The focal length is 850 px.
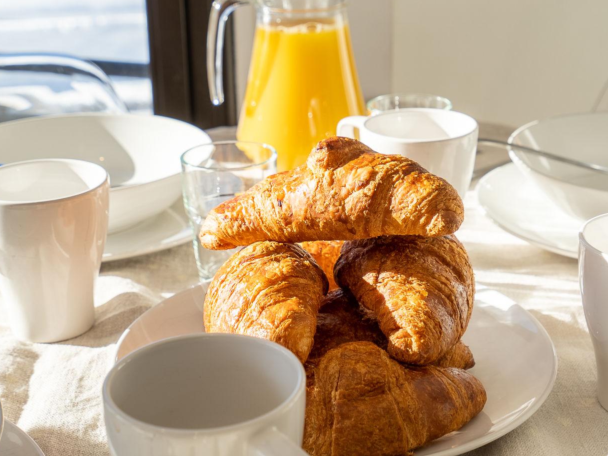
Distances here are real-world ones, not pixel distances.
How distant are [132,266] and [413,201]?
1.09 ft

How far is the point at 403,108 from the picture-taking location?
30.9 inches

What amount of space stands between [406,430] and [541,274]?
32 cm

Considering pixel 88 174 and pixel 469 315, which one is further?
pixel 88 174

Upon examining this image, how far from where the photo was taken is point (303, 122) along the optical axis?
85 cm

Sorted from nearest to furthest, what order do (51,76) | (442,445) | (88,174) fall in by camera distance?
(442,445)
(88,174)
(51,76)

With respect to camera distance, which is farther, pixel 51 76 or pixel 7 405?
pixel 51 76

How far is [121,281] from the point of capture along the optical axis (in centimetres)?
72

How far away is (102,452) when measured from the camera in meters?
0.49

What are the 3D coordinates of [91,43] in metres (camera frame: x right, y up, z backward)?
(-0.45, 0.39, -1.83)

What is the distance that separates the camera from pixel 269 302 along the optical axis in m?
0.48

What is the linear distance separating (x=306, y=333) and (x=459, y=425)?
0.31ft

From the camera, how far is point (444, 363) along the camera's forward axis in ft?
1.66

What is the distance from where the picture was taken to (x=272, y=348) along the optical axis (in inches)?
15.0

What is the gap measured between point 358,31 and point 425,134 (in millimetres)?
869

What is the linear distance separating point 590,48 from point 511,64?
0.16 m

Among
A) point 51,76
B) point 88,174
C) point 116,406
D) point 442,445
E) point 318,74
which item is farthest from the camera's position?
point 51,76

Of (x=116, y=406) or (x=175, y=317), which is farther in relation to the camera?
(x=175, y=317)

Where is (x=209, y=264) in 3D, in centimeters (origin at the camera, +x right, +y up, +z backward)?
(-8, -3, -68)

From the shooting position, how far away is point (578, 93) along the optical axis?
5.66 feet

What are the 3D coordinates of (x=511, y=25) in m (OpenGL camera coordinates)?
(0.41, 0.40, -1.64)

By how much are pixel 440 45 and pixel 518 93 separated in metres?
0.20

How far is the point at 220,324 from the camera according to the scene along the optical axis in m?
0.50
